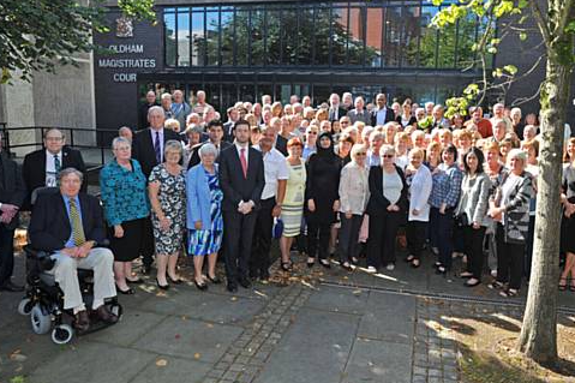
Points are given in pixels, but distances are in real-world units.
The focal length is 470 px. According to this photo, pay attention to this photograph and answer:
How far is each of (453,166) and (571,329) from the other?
98.4 inches

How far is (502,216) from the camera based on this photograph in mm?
5901

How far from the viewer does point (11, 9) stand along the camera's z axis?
5981mm

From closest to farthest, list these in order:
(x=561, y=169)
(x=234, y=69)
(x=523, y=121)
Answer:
(x=561, y=169)
(x=523, y=121)
(x=234, y=69)

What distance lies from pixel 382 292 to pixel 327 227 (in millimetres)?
1318

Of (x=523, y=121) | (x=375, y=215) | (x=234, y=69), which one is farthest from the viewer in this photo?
(x=234, y=69)

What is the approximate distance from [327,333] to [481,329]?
170 cm

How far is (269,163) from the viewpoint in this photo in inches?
250

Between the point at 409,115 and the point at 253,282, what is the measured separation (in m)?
6.57

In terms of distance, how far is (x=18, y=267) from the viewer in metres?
7.00

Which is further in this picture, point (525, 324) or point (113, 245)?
point (113, 245)

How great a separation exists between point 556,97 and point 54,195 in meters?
4.99

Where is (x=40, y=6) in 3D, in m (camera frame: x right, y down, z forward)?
(-3.15, -2.37, 6.05)

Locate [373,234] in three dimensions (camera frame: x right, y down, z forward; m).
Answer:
(1.27, 0.63, 6.86)

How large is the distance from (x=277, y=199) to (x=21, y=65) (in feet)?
14.7

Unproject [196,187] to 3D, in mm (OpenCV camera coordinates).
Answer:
(-1123, -50, 5894)

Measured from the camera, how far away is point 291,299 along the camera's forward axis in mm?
5844

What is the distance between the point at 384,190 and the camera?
664 centimetres

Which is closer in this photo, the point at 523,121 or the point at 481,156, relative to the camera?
the point at 481,156

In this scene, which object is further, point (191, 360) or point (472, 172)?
point (472, 172)

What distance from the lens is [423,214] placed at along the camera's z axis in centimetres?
675

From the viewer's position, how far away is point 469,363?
4440 mm

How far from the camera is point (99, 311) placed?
5.03 meters
